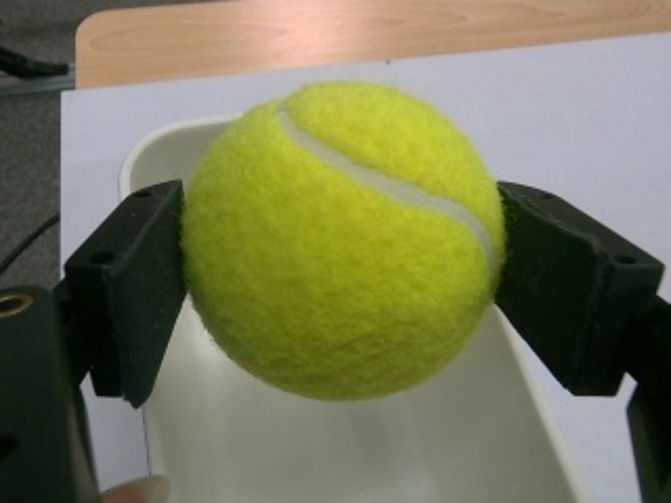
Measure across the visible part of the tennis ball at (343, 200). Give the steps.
True span ~ 5.3 cm
Endpoints: (343, 82), (343, 399)
Span in pixels = 399 - 82 = 317 px
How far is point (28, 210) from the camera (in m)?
1.000
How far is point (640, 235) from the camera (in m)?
0.251
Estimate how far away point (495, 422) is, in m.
0.131
